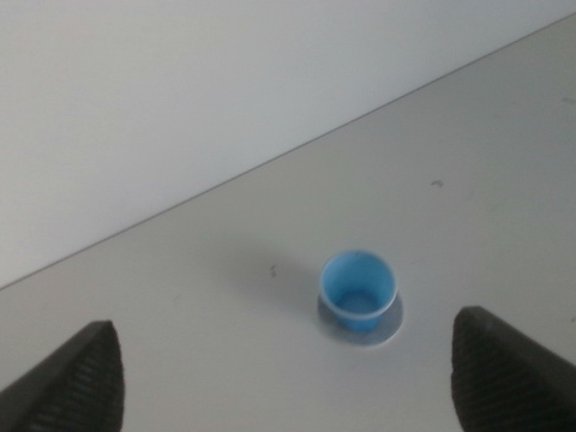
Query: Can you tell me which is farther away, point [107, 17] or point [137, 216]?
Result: Point [137, 216]
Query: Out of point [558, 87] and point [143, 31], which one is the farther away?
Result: Point [558, 87]
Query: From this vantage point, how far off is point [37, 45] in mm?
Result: About 446 millimeters
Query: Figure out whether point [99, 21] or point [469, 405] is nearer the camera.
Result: Point [469, 405]
